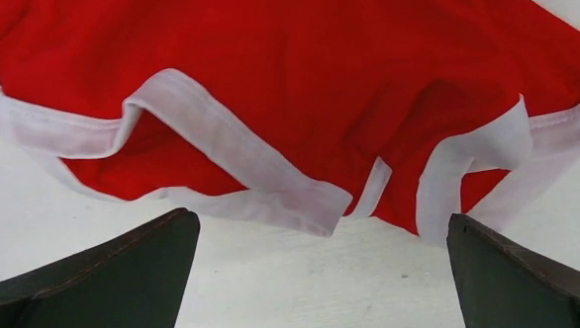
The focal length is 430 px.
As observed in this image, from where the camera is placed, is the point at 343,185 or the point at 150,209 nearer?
the point at 343,185

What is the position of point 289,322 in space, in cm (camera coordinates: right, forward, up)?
(0.0, 23.4, -8.7)

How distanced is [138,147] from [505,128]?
144mm

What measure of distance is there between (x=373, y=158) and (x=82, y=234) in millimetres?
164

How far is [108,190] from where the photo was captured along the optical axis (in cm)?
19.2

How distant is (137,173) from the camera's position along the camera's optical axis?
7.43 inches

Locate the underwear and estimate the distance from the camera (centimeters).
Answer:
(313, 48), 16.0 centimeters

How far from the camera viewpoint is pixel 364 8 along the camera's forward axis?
15.2 cm

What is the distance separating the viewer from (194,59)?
171 mm

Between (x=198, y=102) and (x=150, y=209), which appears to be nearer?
(x=198, y=102)

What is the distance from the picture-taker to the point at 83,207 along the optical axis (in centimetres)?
23.5

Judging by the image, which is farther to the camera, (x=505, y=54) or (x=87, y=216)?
(x=87, y=216)

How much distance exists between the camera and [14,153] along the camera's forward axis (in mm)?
232

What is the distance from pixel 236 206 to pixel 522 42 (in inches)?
5.41

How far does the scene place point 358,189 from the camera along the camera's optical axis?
0.183 m

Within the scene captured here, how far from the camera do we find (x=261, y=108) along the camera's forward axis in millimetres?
170

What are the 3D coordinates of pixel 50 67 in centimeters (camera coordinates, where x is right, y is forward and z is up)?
(-9.1, 17.5, 3.7)

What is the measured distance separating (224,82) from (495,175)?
0.124m
